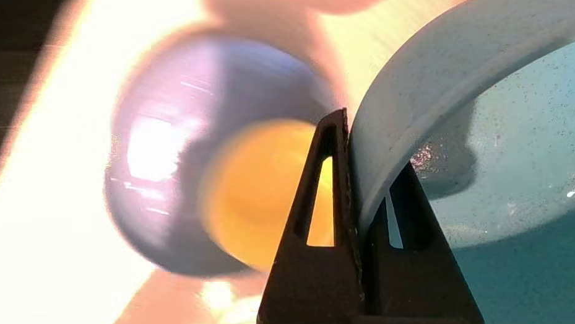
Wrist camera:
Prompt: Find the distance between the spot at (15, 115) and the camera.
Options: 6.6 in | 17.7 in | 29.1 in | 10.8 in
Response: 10.8 in

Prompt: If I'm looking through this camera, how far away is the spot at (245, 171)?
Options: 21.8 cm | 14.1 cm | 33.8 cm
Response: 33.8 cm

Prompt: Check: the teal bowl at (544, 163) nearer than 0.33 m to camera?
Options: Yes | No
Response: Yes

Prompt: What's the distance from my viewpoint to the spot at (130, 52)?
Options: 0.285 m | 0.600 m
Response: 0.285 m

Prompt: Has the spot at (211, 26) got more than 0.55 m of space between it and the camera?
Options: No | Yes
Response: No

